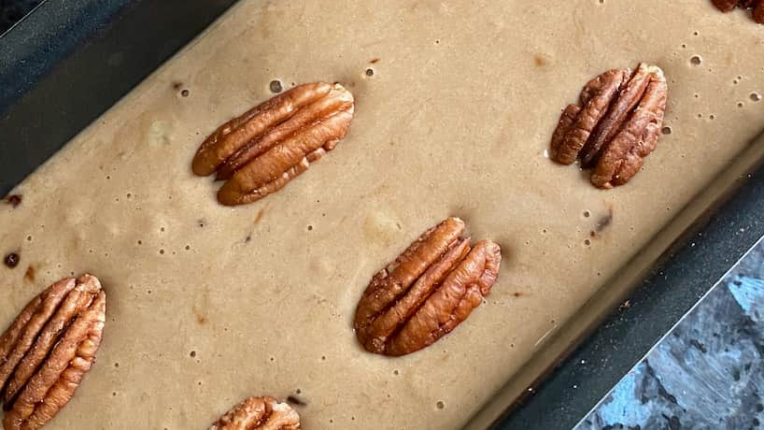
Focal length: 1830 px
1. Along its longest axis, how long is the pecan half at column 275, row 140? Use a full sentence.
The physical length of the pecan half at column 275, row 140 comes to roughly 31 millimetres.
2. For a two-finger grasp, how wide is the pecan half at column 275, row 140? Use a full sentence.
The estimated width of the pecan half at column 275, row 140 is 14 millimetres.
